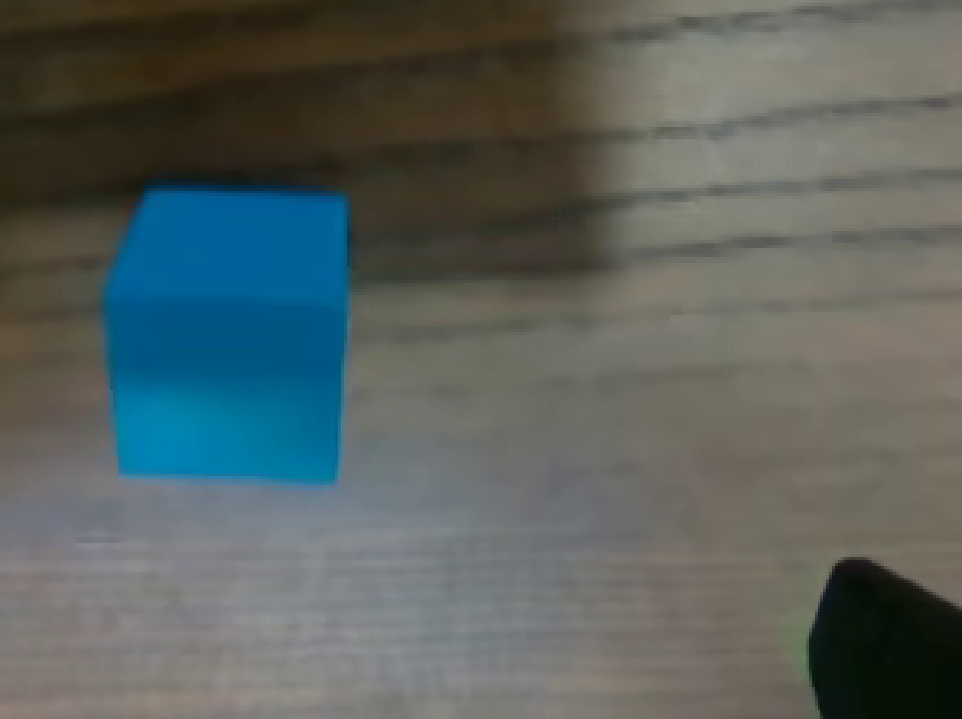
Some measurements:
### lateral offset of the small blue cube from the gripper fingers?
1.4 centimeters to the left, roughly.

### Given the gripper's current pointing direction, how far ahead of the fingertips is the small blue cube?
Roughly 2.0 centimeters ahead of the tips.

### Am I supposed to move up or down in my camera frame to point at the small blue cube?
Camera frame says up.

